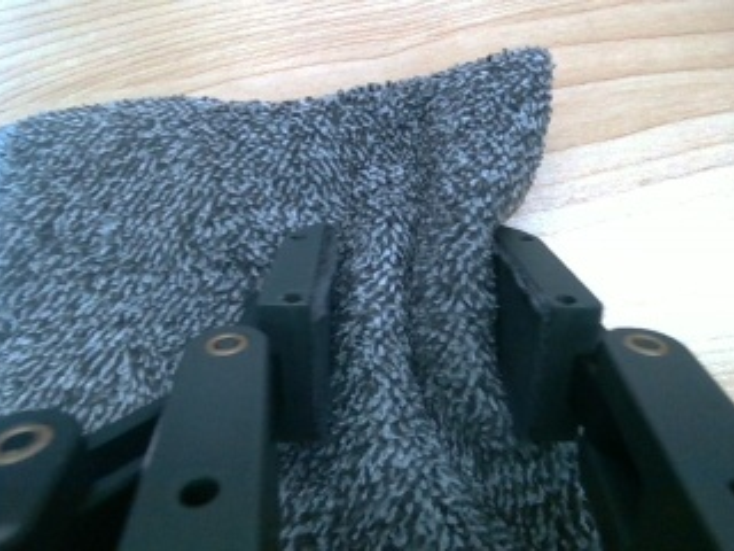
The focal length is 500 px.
Q1. The surface at column 14, row 63 and the surface at column 719, row 334: distance?
Options: 20.9cm | 86.7cm | 53.9cm | 33.6cm
A1. 20.9cm

Q2. Say the depth of the towel seen at column 177, row 207.
Options: 22.6cm | 10.9cm
A2. 10.9cm

Q3. depth of the surface at column 14, row 63 relative to the surface at column 641, row 200, how much more
Options: 1.7cm | 0.8cm | 7.5cm | 3.5cm
A3. 3.5cm

Q4. What distance separates the surface at column 719, row 334 from the camera?
Options: 4.8cm | 7.2cm | 16.2cm | 10.8cm
A4. 10.8cm

Q5. How far away from the viewer does the surface at column 423, row 49 sit?
Options: 2.7cm | 14.3cm | 4.8cm | 8.2cm
A5. 14.3cm

